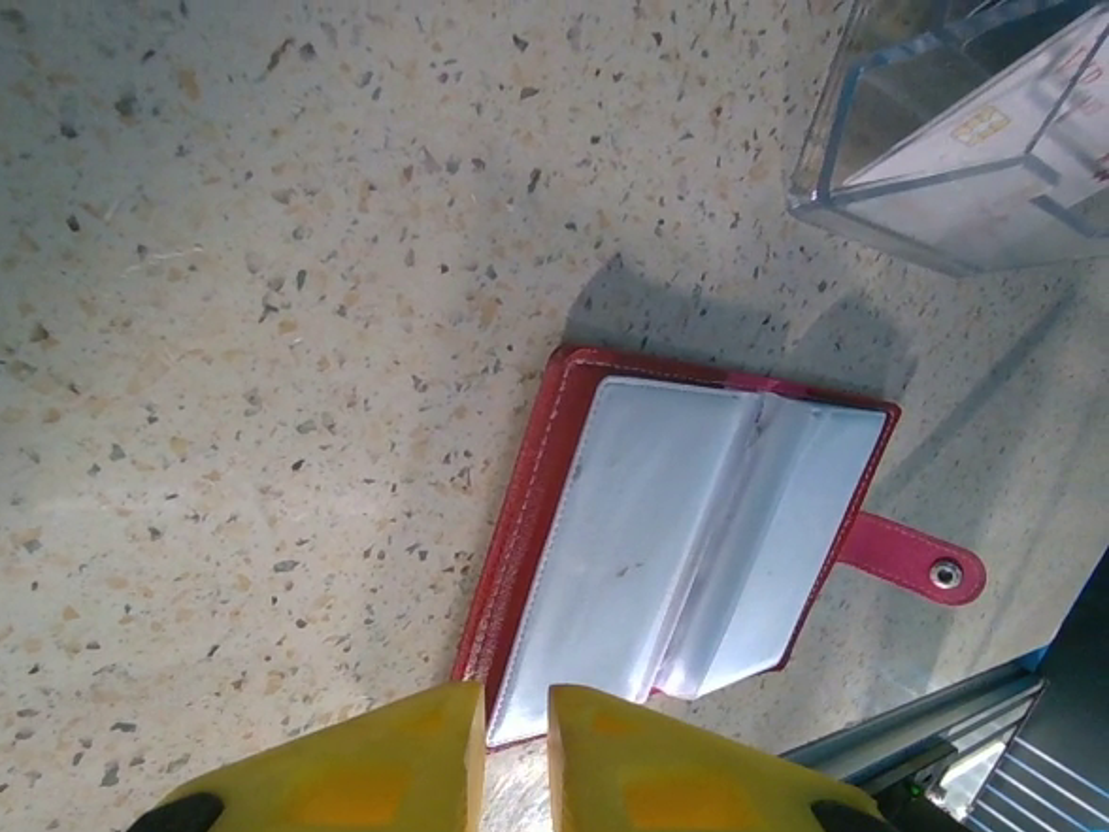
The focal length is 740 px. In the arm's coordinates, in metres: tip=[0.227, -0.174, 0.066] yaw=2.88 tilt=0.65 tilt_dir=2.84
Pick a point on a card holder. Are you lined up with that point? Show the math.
Card holder: pixel (695, 548)
Where the gripper would land if lowered straight down: (325, 520)
Offset right in the image ≈ 0.095 m
Offset up in the image ≈ -0.041 m
Image right, in the arm's axes = (cos(yaw), sin(yaw)) = (cos(2.88), sin(2.88)) = (-0.966, 0.259)
Image up, in the arm's axes = (-sin(yaw), cos(yaw)) = (-0.259, -0.966)
Move = offset right × image right + offset up × image up = 0.095 × (-0.966, 0.259) + (-0.041) × (-0.259, -0.966) = (-0.081, 0.064) m
New position = tip + move = (0.227, -0.174) + (-0.081, 0.064) = (0.146, -0.110) m
Distance to move = √((-0.081)² + 0.064²) = 0.103 m
Lined up (within 0.02 m)? 0.103 ≥ 0.02, so no
